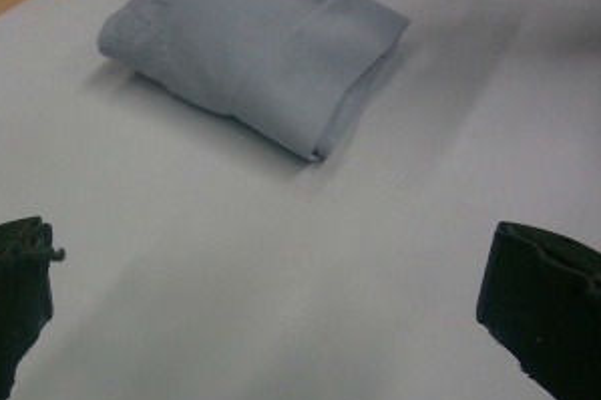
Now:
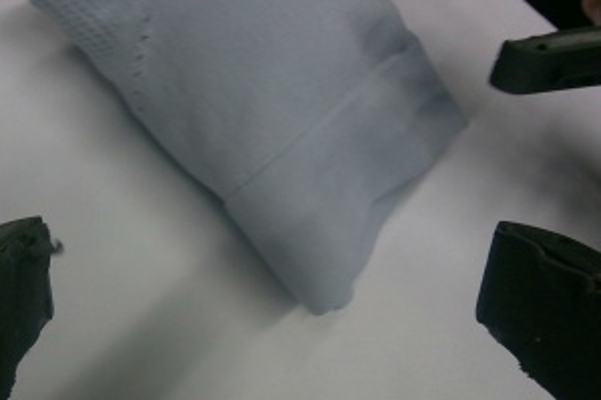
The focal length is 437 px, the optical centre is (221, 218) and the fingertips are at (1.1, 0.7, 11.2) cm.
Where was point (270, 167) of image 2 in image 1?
[249, 77]
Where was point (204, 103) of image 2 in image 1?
[202, 60]
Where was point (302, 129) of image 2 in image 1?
[264, 52]
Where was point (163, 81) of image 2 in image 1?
[179, 59]
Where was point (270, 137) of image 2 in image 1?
[244, 62]
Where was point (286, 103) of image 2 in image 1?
[248, 41]
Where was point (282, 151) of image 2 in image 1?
[254, 66]
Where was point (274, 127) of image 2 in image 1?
[244, 55]
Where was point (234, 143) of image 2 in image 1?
[224, 73]
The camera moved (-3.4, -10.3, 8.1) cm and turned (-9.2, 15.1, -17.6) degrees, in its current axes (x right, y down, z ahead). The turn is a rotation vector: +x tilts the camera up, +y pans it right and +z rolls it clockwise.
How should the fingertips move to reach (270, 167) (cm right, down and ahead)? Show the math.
Match in image 1: (249, 77)
Lens distortion: small
With the camera's turn undone = (249, 77) rotated by (9.2, -15.1, 17.6) degrees = (189, -7)
Disparity in y = -7 - 167 = -174 px
Pixels from centre = -7 - 218 = -225 px
Depth = (focal length * move down - pixels from centre * move ahead) / disparity = (437 * (-10.3) - (-225) * 8.1) / (-174) = (-4501.1 - (-1822.5)) / (-174) = -2678.6 / (-174) = 15.4 cm
Right of the camera = (x - centre x) * depth / focal length = (270 - 221) * 15.4 / 437 = 1.7 cm
Down from the camera = (y - centre y) * depth / focal length = (167 - 218) * 15.4 / 437 = -1.8 cm
Offset = (right, down, depth) - fingertips = (1.7, -1.8, 15.4) - (1.1, 0.7, 11.2) = (0.6, -2.5, 4.2) cm
Would the fingertips close on that exact spot? no
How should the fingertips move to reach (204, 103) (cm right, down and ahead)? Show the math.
Match in image 1: (202, 60)
Lens distortion: small
With the camera's turn undone = (202, 60) rotated by (9.2, -15.1, 17.6) degrees = (145, -48)
Disparity in y = -48 - 103 = -151 px
Pixels from centre = -48 - 218 = -266 px
Depth = (focal length * move down - pixels from centre * move ahead) / disparity = (437 * (-10.3) - (-266) * 8.1) / (-151) = (-4501.1 - (-2154.6)) / (-151) = -2346.5 / (-151) = 15.5 cm
Right of the camera = (x - centre x) * depth / focal length = (204 - 221) * 15.5 / 437 = -0.6 cm
Down from the camera = (y - centre y) * depth / focal length = (103 - 218) * 15.5 / 437 = -4.1 cm
Offset = (right, down, depth) - fingertips = (-0.6, -4.1, 15.5) - (1.1, 0.7, 11.2) = (-1.7, -4.8, 4.3) cm
Would the fingertips close on that exact spot? no
